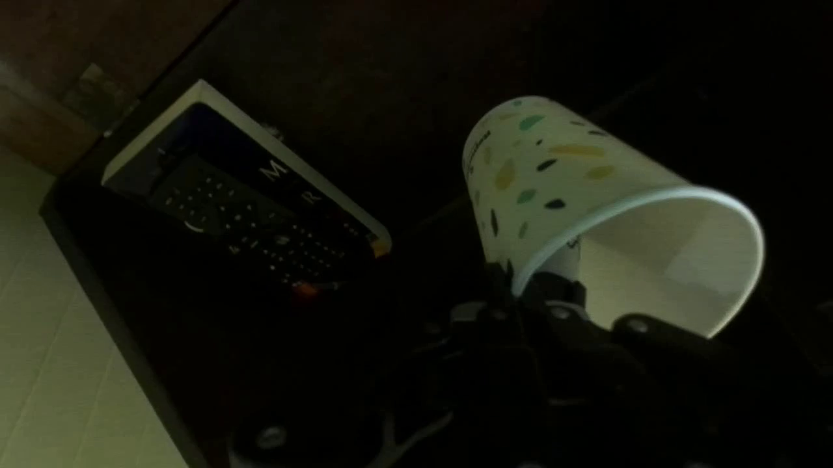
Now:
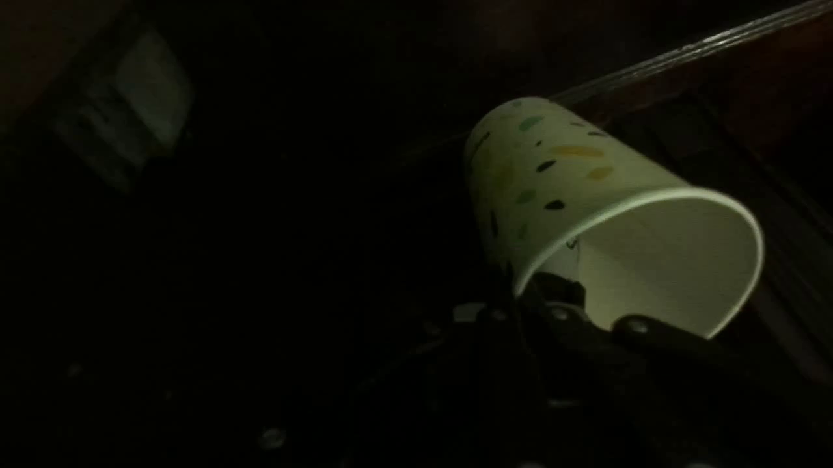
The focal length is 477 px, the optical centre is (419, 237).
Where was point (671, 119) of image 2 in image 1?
out of view
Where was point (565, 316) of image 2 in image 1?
on the gripper
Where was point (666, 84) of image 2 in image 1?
out of view
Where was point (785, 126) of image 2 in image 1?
out of view
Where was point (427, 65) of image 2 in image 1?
out of view
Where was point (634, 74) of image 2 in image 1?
out of view
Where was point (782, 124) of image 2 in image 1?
out of view
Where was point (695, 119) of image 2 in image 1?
out of view
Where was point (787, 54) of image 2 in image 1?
out of view
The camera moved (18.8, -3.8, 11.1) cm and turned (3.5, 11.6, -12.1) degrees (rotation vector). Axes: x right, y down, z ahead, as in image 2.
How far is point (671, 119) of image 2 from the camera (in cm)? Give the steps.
Same point in image 1: out of view, so can't triangulate
Depth by eye ≈ 24.6 cm
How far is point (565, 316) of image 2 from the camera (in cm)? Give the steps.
Same point in image 1: it moves with the camera, so can't triangulate
Depth by eye ≈ 12.3 cm
